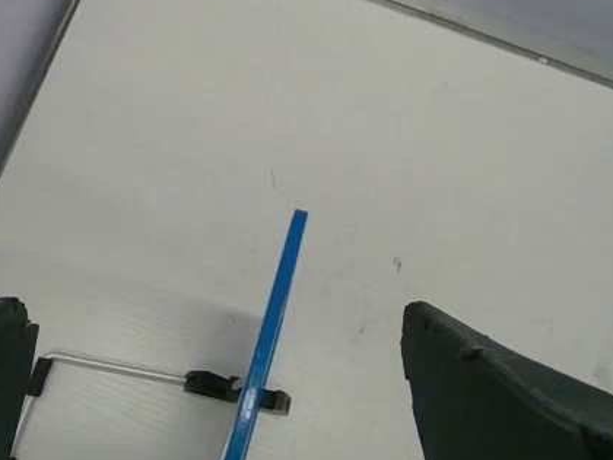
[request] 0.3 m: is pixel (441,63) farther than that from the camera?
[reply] yes
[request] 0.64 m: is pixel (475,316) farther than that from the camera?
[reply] no
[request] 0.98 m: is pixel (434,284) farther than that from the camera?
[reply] no
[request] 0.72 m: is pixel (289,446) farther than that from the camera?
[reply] no
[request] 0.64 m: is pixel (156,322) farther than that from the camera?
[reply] no
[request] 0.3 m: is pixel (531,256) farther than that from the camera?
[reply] yes
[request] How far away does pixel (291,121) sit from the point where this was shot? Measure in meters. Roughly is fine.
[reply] 0.51
